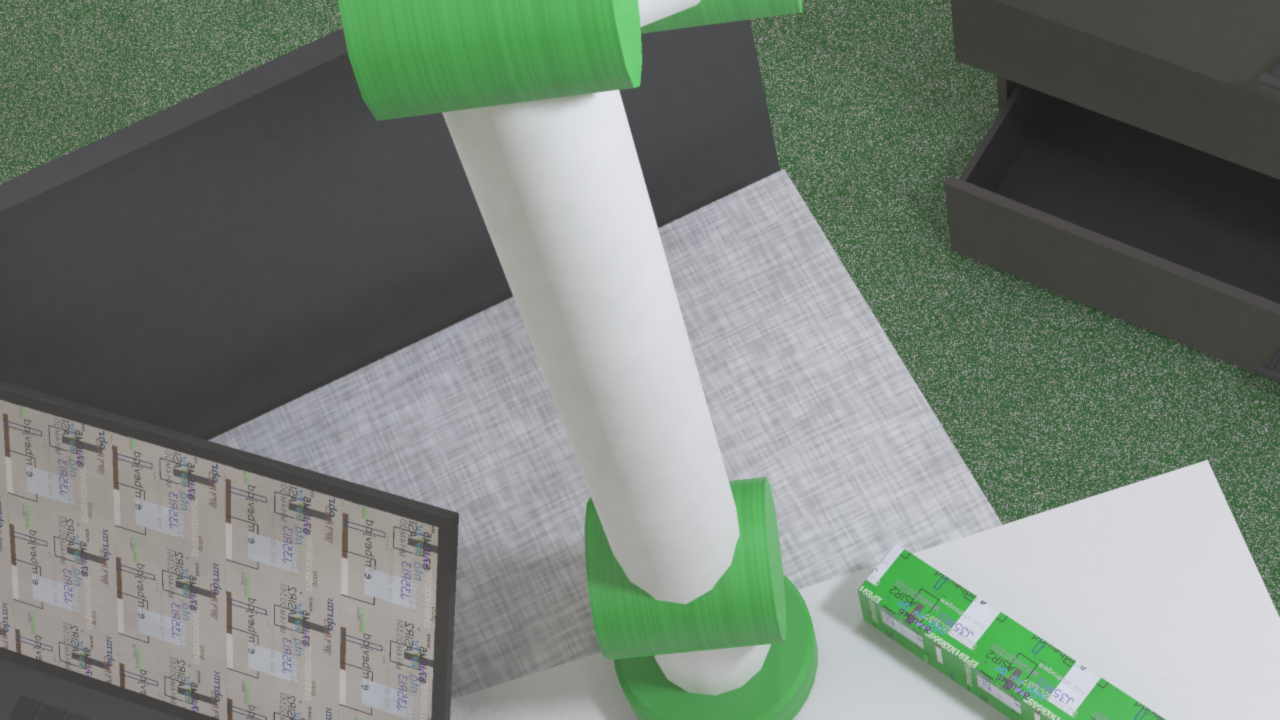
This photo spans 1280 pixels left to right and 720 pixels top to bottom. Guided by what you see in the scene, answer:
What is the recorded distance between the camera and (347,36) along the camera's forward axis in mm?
908

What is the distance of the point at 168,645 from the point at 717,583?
38.9cm

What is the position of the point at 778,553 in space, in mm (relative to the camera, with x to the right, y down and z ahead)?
(82, 115, 1405)

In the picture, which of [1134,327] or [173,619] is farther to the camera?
[1134,327]

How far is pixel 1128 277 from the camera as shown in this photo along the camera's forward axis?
2491 mm

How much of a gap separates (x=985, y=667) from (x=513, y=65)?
64.2 cm

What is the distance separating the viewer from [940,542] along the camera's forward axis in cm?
152.1

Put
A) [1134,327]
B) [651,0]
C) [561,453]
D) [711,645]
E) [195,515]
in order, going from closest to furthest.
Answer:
[651,0]
[711,645]
[195,515]
[561,453]
[1134,327]

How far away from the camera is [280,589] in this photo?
145.3cm

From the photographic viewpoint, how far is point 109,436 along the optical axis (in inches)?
57.39

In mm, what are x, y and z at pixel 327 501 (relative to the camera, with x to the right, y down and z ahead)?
(-186, 84, 1410)

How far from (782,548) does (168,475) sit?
394mm

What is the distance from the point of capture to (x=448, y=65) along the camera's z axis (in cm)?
91.4

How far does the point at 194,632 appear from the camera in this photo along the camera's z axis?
1.50 m

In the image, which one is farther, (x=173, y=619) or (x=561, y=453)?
(x=561, y=453)

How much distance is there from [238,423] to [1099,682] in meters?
0.67

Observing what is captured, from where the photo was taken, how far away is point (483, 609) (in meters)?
1.55

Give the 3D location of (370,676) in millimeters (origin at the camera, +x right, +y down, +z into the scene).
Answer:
(-165, 194, 1452)

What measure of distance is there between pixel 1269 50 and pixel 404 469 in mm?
806

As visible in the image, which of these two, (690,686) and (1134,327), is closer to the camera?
(690,686)

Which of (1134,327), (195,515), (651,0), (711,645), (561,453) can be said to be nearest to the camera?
(651,0)

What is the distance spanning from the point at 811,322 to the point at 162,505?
455mm

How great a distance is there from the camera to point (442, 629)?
4.642 ft
